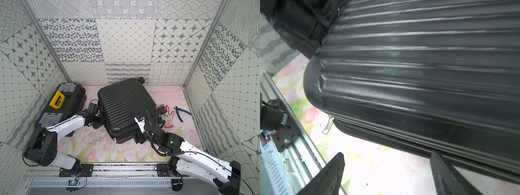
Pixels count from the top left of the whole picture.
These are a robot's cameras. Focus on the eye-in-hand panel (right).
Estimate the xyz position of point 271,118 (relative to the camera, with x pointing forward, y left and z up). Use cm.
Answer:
(32.0, 36.3, -6.0)

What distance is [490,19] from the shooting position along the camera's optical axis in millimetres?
100

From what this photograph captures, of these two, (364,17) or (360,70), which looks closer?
(360,70)

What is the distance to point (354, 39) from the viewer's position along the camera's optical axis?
0.131 m

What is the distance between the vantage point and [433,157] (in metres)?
0.090

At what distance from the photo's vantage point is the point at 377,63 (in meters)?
0.112

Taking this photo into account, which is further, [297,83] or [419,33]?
[297,83]

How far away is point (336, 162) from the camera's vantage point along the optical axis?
0.081 m

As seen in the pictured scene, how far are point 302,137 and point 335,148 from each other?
0.417 ft

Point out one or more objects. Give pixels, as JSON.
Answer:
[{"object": "zipper", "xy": [374, 136]}]

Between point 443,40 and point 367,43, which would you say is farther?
point 367,43

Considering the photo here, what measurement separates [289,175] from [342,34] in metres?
0.377

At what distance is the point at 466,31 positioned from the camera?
102 millimetres

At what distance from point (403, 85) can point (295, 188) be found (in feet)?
1.257

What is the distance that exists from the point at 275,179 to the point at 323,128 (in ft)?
0.551

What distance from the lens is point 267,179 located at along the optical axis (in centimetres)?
29.0

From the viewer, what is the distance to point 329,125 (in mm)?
333

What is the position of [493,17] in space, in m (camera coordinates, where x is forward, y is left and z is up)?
(0.100, -0.091, 0.066)
